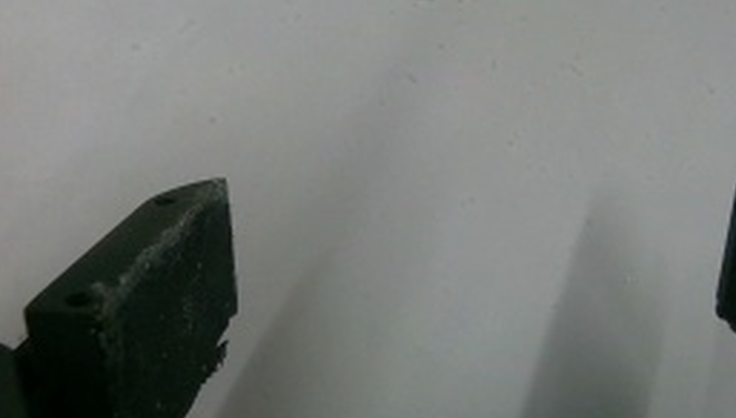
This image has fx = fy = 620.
[request] Camera distance of the spot at pixel (591, 244)? Tell me briefly.
[reply] Estimated at 128 millimeters.
[request] Camera distance of the spot at pixel (207, 147)? Tell me briefly.
[reply] Estimated at 137 millimeters.
[request] Camera distance of the spot at pixel (110, 367)? Tell me briefly.
[reply] Estimated at 67 millimeters.
[request] Camera distance of the spot at pixel (594, 276)? Tell me briefly.
[reply] Estimated at 124 millimeters.
[request] Camera distance of the spot at pixel (230, 81)? Tell me briefly.
[reply] Estimated at 146 millimeters.
